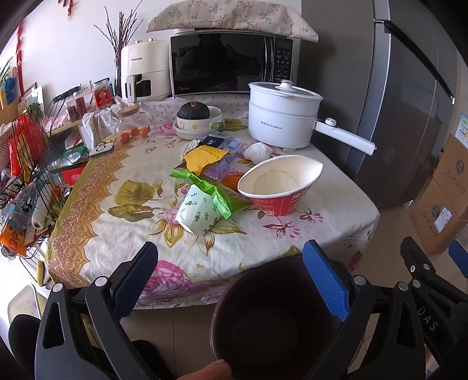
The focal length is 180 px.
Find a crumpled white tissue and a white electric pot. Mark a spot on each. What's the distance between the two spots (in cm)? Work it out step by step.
Crumpled white tissue: at (257, 152), depth: about 44.1 cm
White electric pot: at (282, 117), depth: about 44.7 cm
Offset in the image plane: about 12.8 cm
Depth offset = 44.7 - 44.1 = 0.6 cm
Total distance = sqrt(offset in the image plane^2 + depth offset^2) = sqrt(12.8^2 + 0.6^2) = 12.8 cm
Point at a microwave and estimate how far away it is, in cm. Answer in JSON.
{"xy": [231, 64], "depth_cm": 53.2}
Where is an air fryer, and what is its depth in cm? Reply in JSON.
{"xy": [144, 70], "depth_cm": 55.0}
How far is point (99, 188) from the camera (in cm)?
37.6
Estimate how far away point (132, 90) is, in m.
0.553
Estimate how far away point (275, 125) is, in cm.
47.1
